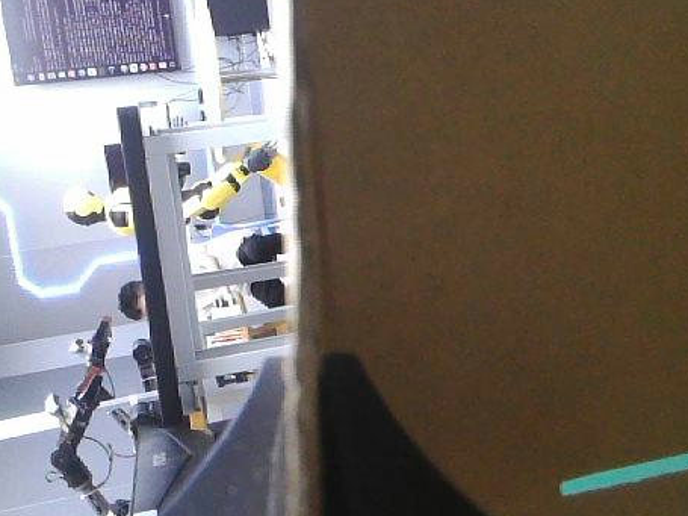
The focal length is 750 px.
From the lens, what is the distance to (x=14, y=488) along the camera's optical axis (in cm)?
391.3

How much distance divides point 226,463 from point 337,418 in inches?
0.66

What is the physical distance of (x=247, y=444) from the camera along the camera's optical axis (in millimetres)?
89

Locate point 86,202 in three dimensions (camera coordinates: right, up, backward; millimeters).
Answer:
(-1283, 279, -3670)

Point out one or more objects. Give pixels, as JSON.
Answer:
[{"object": "board", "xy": [537, 191]}]

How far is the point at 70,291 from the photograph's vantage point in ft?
16.339

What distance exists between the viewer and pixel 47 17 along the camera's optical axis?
440.4 cm

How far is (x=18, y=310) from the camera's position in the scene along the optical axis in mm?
4941

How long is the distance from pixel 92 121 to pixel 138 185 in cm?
364.3

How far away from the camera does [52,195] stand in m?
4.752

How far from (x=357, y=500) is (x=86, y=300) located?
17.243ft

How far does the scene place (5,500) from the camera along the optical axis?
12.591ft

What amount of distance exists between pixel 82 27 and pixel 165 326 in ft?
12.008

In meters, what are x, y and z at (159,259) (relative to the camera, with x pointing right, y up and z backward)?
(-0.339, -0.003, -1.359)

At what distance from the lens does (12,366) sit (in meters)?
4.950
